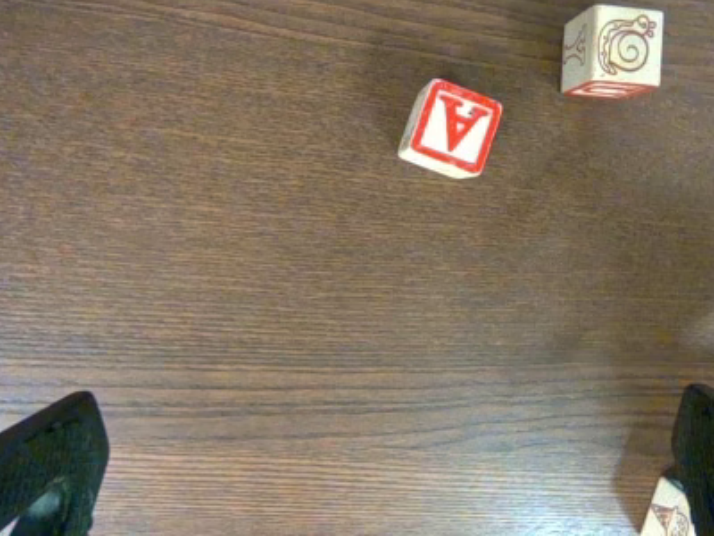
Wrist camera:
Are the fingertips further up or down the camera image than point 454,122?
down
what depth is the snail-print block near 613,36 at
about 232 mm
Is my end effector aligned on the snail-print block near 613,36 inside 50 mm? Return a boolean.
false
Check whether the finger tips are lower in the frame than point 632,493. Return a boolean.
false
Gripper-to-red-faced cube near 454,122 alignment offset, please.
right 24 mm, then up 6 mm
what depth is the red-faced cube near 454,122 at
about 224 mm
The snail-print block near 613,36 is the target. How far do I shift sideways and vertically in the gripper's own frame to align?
right 89 mm, then up 34 mm
